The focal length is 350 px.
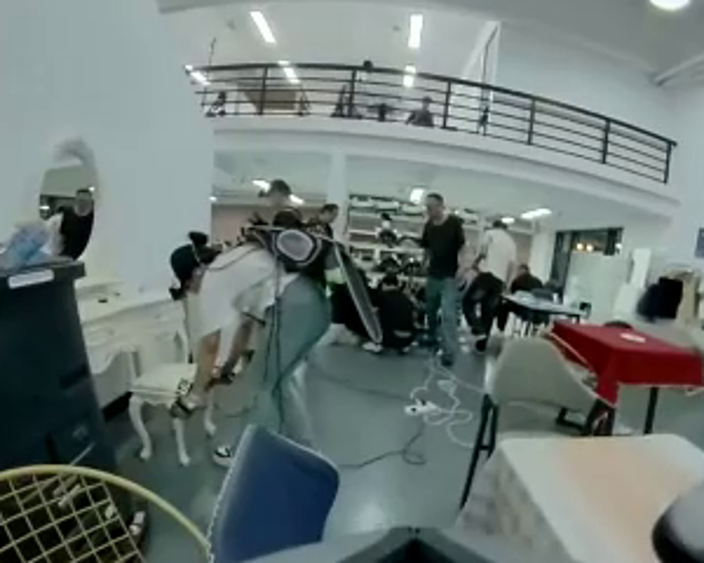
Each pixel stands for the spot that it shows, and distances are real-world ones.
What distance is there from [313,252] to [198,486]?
3.800ft

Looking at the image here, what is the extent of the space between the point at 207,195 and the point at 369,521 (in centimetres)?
301.2

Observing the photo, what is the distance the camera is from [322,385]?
2.731 m

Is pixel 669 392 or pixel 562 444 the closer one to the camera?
pixel 562 444

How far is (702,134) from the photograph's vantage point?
153.20 inches

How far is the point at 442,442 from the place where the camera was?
1901 millimetres

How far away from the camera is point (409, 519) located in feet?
4.089

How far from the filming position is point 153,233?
244.3 cm

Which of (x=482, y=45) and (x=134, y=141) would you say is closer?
(x=134, y=141)

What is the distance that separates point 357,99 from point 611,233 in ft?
17.745

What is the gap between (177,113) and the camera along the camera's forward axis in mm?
2604

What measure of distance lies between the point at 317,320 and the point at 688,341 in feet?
16.334

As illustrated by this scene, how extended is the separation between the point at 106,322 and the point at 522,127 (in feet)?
18.033

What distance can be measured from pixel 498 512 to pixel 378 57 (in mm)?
6935

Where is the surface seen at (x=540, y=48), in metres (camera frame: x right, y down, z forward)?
(2.778, -3.861, 4.819)

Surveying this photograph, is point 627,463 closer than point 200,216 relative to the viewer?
Yes

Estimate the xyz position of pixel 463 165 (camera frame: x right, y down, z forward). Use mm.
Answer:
(1492, -1657, 4774)

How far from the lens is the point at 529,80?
16.026ft

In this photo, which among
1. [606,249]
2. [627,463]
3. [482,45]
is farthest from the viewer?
[606,249]

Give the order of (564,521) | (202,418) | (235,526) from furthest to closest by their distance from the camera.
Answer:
(202,418) → (564,521) → (235,526)

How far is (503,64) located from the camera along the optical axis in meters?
4.938

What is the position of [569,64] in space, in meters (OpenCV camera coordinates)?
(3.248, -3.656, 4.768)

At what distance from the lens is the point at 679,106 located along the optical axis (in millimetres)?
4402
